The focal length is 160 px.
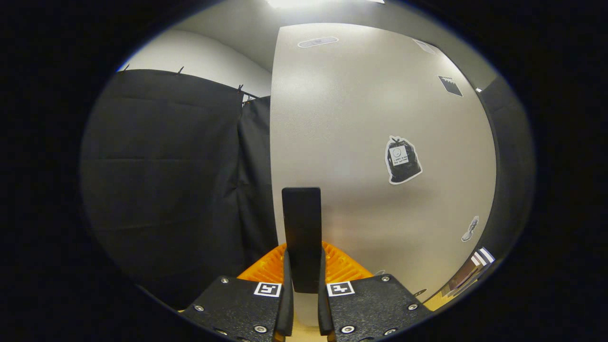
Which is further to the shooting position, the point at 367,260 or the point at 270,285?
the point at 367,260

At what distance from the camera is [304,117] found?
0.507ft

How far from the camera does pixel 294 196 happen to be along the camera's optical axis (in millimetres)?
115

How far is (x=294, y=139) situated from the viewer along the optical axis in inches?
6.13

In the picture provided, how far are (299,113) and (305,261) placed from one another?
0.547 ft

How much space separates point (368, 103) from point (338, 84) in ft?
0.14

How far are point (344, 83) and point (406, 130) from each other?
0.09 metres

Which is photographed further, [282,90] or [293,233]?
[282,90]

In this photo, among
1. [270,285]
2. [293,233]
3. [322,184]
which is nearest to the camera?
[270,285]

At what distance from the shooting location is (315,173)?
0.500 feet

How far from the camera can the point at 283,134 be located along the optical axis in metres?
0.16

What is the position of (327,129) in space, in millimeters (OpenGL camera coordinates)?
(24, 53, -150)

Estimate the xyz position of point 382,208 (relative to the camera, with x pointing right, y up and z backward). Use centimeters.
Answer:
(7.9, -3.9, -14.0)

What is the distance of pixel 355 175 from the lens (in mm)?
145

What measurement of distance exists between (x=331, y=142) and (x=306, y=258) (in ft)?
0.42

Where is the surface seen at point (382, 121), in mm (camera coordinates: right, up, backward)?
(81, 63, -136)

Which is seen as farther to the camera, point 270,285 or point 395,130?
point 395,130

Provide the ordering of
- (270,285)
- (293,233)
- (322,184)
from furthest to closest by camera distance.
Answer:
(322,184) → (293,233) → (270,285)

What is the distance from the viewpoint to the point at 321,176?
15.1 cm

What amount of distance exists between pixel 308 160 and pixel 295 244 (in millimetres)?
91

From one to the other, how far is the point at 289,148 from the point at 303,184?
0.04 m

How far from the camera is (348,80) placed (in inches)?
5.44

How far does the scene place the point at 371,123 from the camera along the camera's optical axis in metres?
0.14
